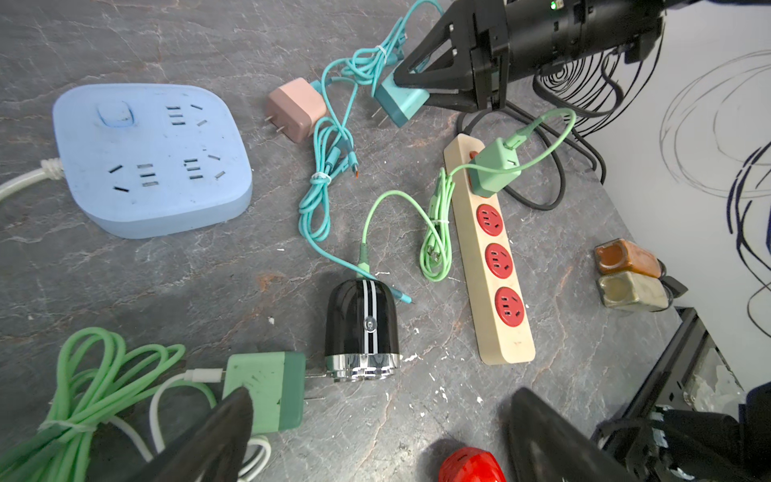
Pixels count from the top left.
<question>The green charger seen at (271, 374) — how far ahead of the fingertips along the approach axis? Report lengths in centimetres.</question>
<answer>5.1 centimetres</answer>
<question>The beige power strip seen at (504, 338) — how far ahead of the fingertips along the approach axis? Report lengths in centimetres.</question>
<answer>12.5 centimetres</answer>
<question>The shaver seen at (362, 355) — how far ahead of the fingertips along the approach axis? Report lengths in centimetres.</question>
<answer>7.1 centimetres</answer>
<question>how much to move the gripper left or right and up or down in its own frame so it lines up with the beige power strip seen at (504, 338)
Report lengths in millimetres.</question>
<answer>114 millimetres right; 100 millimetres down</answer>
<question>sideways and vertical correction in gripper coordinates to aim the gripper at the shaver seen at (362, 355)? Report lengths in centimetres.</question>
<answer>1.4 centimetres left; 6.0 centimetres down</answer>
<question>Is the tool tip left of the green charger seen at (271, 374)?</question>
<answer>no</answer>
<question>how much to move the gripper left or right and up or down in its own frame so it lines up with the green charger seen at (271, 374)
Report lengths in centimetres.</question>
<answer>6.8 centimetres left; 5.3 centimetres down</answer>
